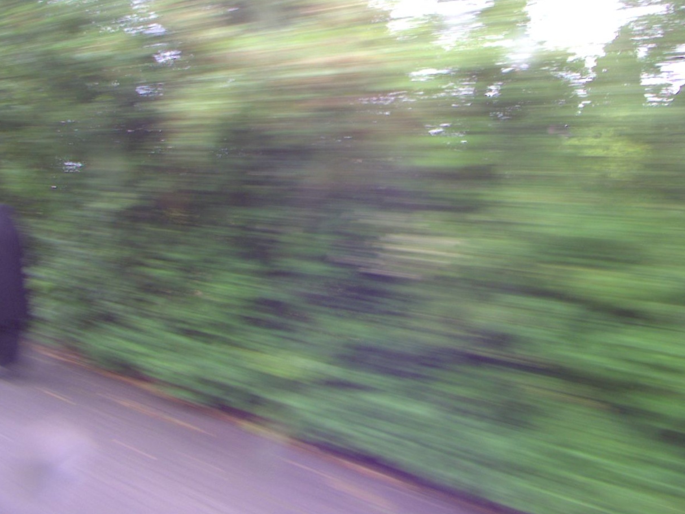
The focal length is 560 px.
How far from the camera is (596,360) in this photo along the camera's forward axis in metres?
3.01

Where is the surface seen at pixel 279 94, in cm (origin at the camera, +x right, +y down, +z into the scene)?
(-36, -93, 336)

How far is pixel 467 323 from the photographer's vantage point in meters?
3.51

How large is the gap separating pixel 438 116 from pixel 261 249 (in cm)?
258

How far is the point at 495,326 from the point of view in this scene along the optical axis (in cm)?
338

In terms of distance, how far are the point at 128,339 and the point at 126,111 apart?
219 centimetres

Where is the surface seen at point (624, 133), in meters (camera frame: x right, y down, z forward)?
(1.50, -0.63, 2.88)

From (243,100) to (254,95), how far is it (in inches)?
3.5

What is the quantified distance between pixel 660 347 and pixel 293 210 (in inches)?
108

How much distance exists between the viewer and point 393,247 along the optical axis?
3.93 m

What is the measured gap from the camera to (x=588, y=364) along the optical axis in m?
3.27

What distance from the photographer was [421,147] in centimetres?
344

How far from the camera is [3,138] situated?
24.1 ft

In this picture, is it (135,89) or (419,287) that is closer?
(419,287)

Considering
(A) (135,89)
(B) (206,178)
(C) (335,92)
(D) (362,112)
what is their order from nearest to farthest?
(C) (335,92) < (D) (362,112) < (A) (135,89) < (B) (206,178)

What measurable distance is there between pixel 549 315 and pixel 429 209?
3.82ft

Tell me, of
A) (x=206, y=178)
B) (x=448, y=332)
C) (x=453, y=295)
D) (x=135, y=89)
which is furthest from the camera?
(x=206, y=178)

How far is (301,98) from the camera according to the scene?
10.8ft

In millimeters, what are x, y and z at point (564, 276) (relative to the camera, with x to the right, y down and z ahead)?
(1316, 109, 3214)

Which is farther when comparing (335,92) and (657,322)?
(657,322)

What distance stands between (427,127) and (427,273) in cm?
93

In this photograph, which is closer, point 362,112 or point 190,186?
point 362,112

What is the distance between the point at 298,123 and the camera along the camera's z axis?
11.0 feet
